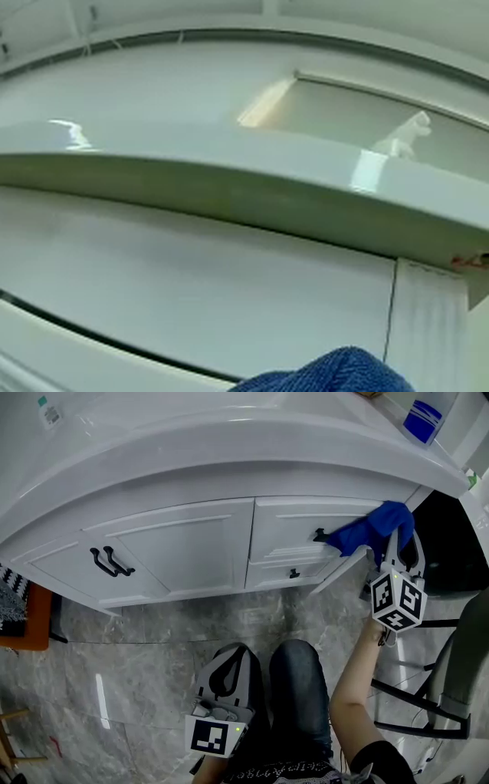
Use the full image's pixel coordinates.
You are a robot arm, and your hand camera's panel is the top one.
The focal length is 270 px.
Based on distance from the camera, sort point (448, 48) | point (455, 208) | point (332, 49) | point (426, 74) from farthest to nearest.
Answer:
point (332, 49) > point (426, 74) > point (448, 48) > point (455, 208)

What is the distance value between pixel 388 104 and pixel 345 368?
1.793 meters

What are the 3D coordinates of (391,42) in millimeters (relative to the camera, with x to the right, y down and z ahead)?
(782, -1010, 1562)

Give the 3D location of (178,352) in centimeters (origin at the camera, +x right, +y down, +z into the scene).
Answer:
(-3.8, 7.3, 13.1)

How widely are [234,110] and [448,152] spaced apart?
1068 mm

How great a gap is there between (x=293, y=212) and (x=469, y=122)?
1.893m

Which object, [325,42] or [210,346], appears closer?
[210,346]

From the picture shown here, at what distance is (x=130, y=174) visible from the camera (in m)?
0.198

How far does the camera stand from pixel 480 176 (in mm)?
1065

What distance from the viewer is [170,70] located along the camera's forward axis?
186.6 cm

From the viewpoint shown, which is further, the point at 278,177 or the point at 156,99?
the point at 156,99

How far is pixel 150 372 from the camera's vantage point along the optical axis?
0.124 meters

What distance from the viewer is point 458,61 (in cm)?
138.5

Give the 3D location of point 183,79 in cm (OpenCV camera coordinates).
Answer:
(-36.7, -65.9, 172.5)

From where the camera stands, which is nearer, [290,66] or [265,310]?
[265,310]

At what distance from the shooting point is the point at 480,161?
114.4cm

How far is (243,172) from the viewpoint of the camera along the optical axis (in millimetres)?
160

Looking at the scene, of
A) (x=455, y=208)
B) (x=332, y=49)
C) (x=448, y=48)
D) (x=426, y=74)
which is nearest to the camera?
(x=455, y=208)

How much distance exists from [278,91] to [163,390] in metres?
1.744

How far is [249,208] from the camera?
0.172 metres

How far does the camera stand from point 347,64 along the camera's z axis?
169.2 centimetres

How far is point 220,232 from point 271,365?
3.49 inches

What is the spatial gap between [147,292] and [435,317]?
163 mm
